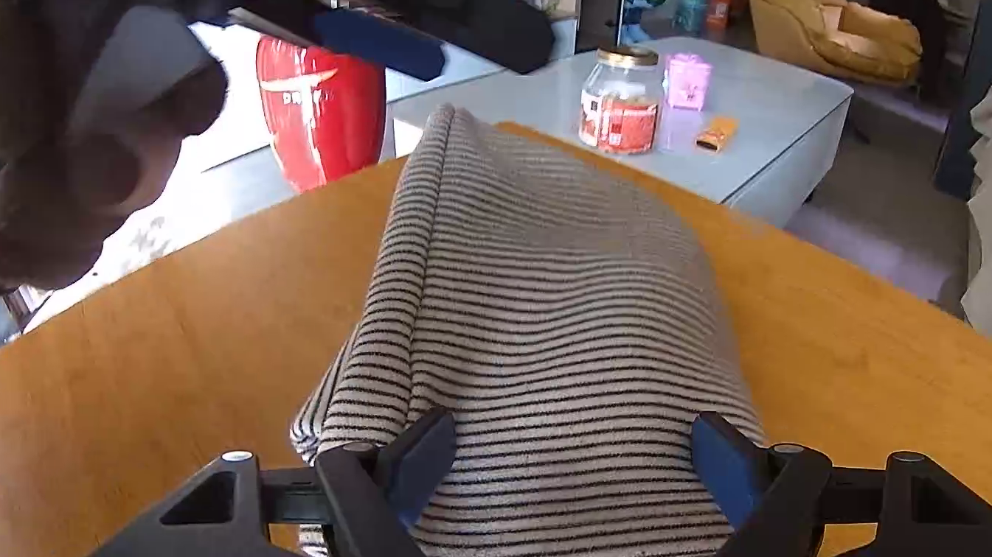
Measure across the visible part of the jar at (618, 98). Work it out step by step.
Physical span ≈ 10.9 cm
Edges: (582, 94), (660, 103)
Span in the image = √((660 - 582)² + (103 - 94)²) = 79 px
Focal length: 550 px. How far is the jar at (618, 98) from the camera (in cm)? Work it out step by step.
Distance = focal length · physical span / span in the image = 550 · 10.9 / 79 = 75.9 cm
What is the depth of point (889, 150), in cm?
216.8
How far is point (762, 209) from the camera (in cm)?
88.3
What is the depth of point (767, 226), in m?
0.385
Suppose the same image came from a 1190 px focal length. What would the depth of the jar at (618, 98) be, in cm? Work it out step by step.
Distance = focal length · physical span / span in the image = 1190 · 10.9 / 79 = 164.2 cm
